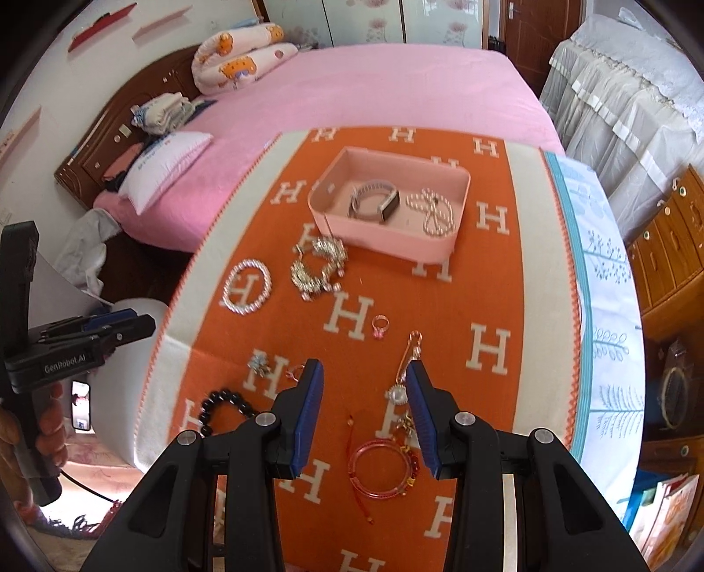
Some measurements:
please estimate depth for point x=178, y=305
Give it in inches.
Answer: 14.6 inches
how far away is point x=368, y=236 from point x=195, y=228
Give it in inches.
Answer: 31.5 inches
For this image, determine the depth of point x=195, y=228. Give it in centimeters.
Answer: 81.3 centimeters
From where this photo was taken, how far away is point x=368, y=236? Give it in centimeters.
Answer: 33.4 centimeters
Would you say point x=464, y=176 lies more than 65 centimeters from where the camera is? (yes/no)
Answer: no
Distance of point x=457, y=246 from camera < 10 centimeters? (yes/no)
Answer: no
